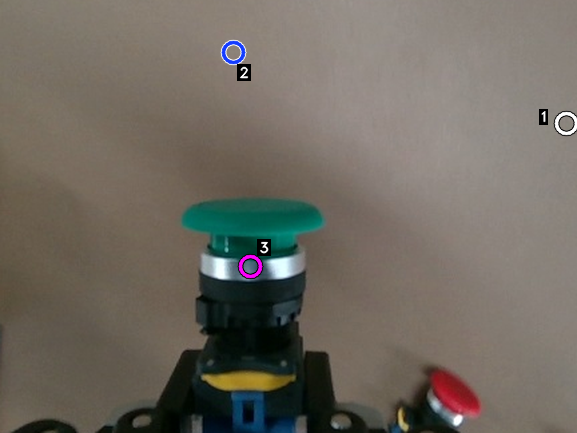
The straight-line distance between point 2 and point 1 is 9.0 in.
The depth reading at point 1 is 13.2 in.
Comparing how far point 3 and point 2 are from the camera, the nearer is point 3.
